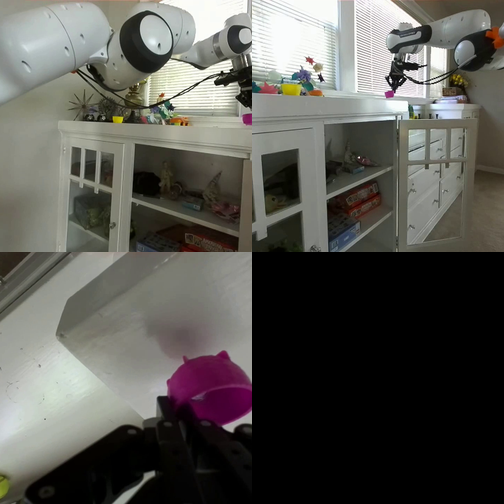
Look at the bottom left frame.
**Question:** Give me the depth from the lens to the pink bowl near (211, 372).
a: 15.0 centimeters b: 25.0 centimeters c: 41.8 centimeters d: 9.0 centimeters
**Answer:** a: 15.0 centimeters

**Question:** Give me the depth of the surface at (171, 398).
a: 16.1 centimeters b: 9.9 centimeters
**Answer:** a: 16.1 centimeters

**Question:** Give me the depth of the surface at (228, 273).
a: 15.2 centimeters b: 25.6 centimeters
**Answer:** a: 15.2 centimeters

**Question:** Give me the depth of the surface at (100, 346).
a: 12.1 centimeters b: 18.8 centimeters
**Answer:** b: 18.8 centimeters

